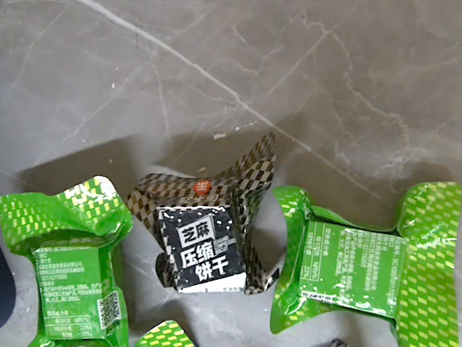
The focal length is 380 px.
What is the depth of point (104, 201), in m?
0.172
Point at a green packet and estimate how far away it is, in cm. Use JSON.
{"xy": [374, 270], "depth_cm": 15.7}
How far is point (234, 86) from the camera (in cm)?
17.9
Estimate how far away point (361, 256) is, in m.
0.157
